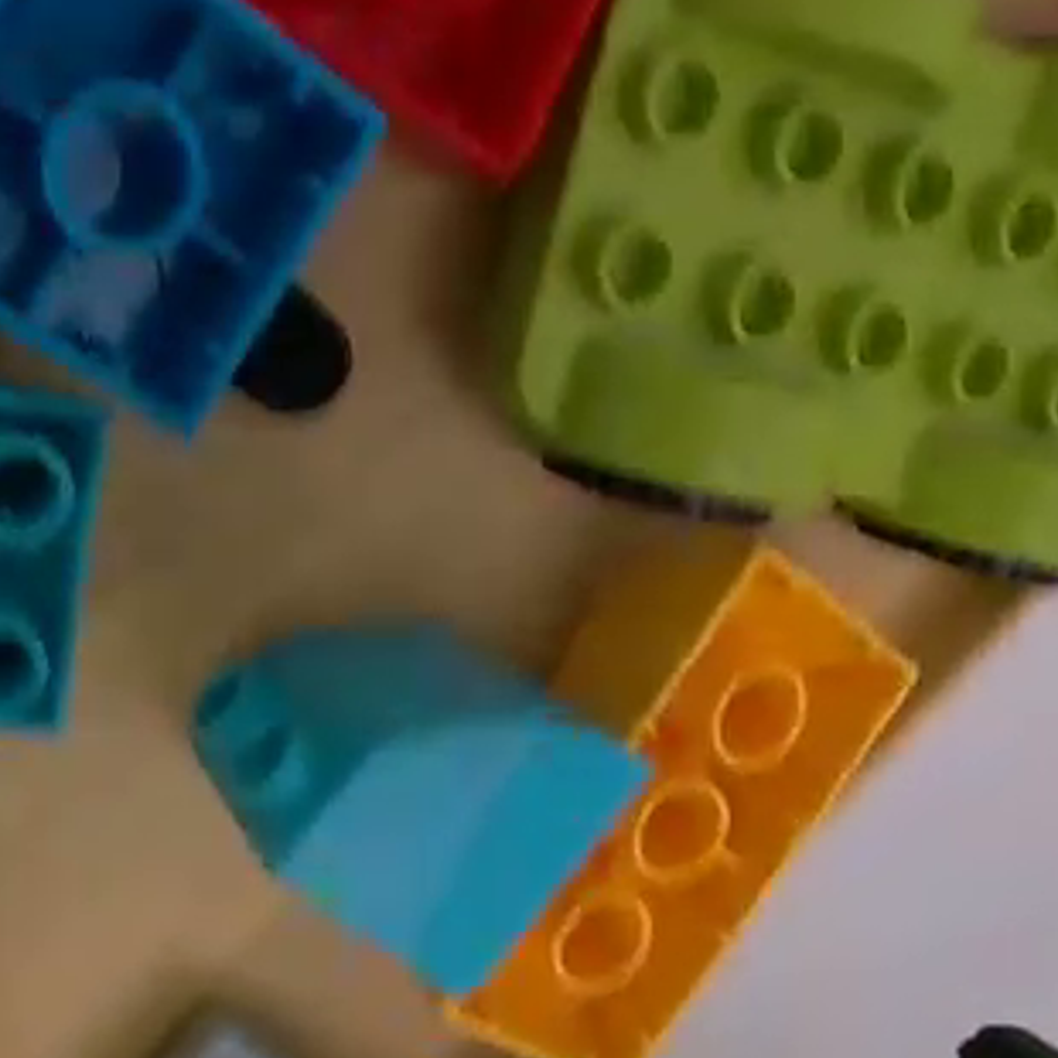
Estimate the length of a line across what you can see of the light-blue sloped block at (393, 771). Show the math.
True size ≈ 4.3 cm
Opposite edges: (240, 662), (557, 888)
Size in the image = √((557 − 240)² + (888 − 662)²) = 389 px
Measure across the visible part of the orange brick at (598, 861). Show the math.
True size ≈ 6.6 cm
Opposite edges: (475, 1036), (804, 571)
Size in the image = √((804 − 475)² + (1036 − 571)²) = 570 px
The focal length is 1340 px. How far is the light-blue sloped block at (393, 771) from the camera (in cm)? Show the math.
Depth = focal length × true size ÷ size in the image = 1340 × 4.3 ÷ 389 = 14.8 cm
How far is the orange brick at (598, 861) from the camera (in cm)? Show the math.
Depth = focal length × true size ÷ size in the image = 1340 × 6.6 ÷ 570 = 15.5 cm
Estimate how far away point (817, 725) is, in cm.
16.2
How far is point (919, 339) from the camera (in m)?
0.150
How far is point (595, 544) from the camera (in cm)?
17.1
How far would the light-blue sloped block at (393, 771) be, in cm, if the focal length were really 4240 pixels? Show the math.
Depth = focal length × true size ÷ size in the image = 4240 × 4.3 ÷ 389 = 46.9 cm
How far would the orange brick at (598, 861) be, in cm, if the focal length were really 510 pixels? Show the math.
Depth = focal length × true size ÷ size in the image = 510 × 6.6 ÷ 570 = 5.9 cm
